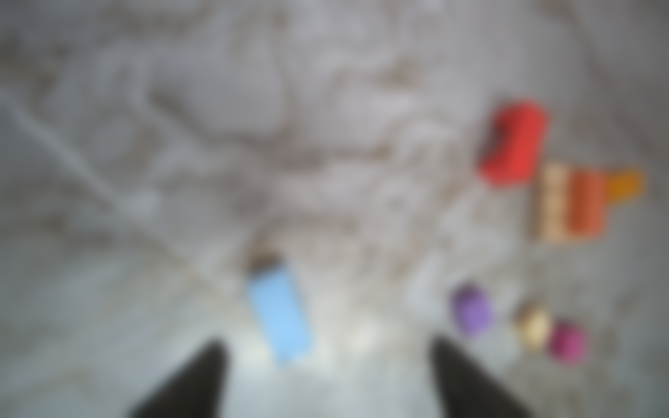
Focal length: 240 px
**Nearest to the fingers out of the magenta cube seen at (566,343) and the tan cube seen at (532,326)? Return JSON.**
{"value": "tan cube"}

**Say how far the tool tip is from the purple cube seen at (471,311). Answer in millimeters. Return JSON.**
{"value_mm": 176}

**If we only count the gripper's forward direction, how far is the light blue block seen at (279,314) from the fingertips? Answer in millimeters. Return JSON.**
{"value_mm": 59}

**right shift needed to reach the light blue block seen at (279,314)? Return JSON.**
{"value": false}

